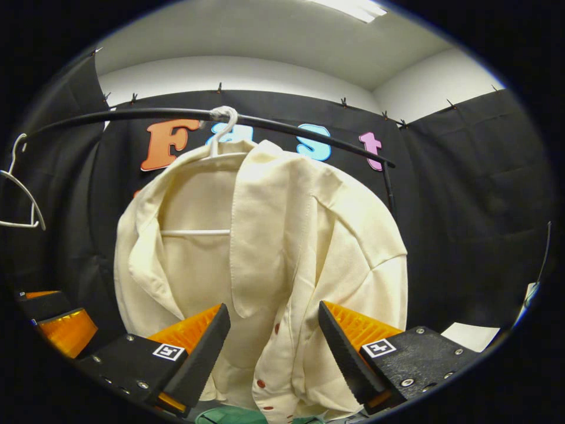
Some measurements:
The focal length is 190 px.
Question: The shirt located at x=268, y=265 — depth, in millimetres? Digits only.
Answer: 188

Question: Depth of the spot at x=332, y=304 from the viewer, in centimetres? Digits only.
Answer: 13.8

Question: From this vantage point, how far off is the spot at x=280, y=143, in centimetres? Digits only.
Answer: 89.0

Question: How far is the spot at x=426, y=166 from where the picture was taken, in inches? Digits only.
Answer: 39.5

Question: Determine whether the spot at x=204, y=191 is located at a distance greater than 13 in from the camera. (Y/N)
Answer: N.

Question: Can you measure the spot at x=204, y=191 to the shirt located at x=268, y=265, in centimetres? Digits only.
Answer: 14.1

